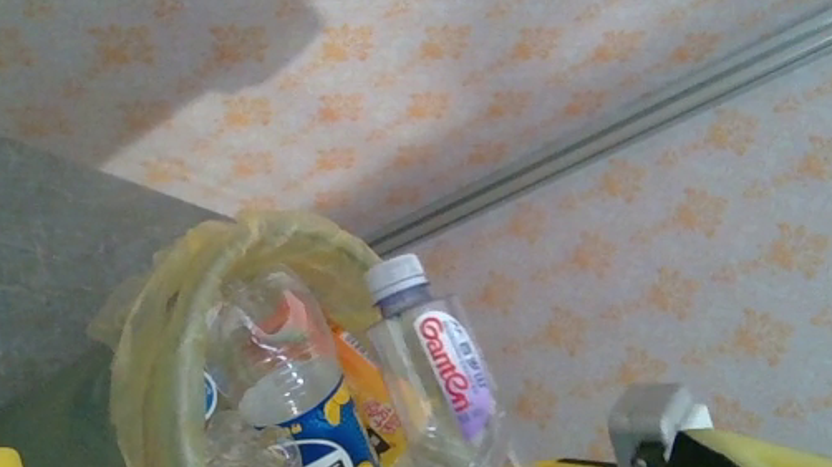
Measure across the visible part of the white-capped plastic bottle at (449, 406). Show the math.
True size ≈ 4.8 cm
Opposite edges: (405, 427), (494, 387)
Size in the image = √((494 - 405)² + (427 - 387)²) = 98 px
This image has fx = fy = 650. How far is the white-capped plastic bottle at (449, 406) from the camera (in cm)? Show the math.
Distance from the camera = focal length × true size / size in the image = 650 × 4.8 / 98 = 31.8 cm
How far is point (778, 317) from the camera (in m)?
0.64
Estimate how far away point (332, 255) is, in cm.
43.4
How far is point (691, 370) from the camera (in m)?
0.67
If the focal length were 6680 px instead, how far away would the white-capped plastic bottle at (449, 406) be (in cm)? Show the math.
Distance from the camera = focal length × true size / size in the image = 6680 × 4.8 / 98 = 327.2 cm
